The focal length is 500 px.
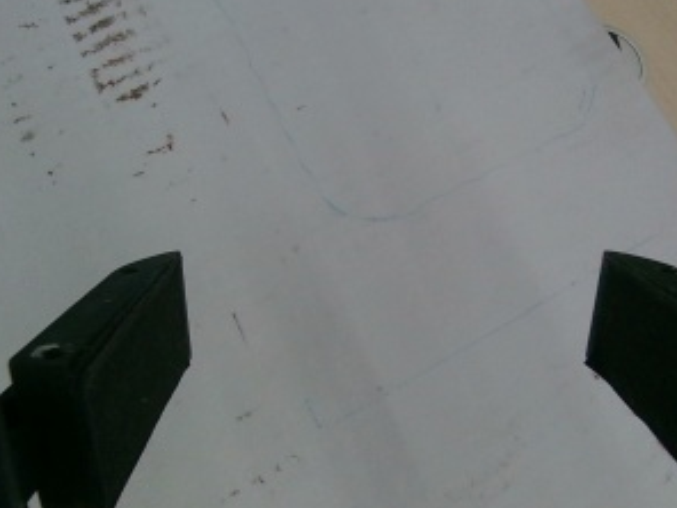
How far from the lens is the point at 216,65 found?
0.263 meters

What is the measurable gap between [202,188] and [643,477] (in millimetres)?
255

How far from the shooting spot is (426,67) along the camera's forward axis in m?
0.276

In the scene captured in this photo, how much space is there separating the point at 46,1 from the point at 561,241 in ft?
0.987

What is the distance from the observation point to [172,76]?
0.850 feet

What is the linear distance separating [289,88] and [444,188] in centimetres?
9.8

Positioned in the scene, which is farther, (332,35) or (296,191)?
(332,35)

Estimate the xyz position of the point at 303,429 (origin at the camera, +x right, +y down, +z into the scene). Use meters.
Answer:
(-0.016, 0.079, 0.225)

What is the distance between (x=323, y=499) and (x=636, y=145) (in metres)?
0.252

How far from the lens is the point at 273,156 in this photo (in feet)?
0.834

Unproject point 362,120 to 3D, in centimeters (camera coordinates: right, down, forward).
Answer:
(1.3, -7.1, 26.4)

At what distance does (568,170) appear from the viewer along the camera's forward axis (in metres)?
0.270

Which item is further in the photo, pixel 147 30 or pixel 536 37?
pixel 536 37

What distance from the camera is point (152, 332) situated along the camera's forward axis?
83 mm

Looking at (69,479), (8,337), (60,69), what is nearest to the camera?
(69,479)

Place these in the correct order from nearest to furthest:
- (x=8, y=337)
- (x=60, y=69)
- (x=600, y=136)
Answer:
(x=8, y=337) < (x=60, y=69) < (x=600, y=136)

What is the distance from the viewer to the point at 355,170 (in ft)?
0.843

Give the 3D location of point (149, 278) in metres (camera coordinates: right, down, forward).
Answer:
(-0.033, 0.004, 0.087)

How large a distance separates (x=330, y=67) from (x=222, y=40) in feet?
0.196

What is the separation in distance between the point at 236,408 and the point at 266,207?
0.096 metres

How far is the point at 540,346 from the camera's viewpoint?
0.245 meters

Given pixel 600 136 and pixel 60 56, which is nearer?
pixel 60 56

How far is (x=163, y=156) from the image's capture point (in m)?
0.248
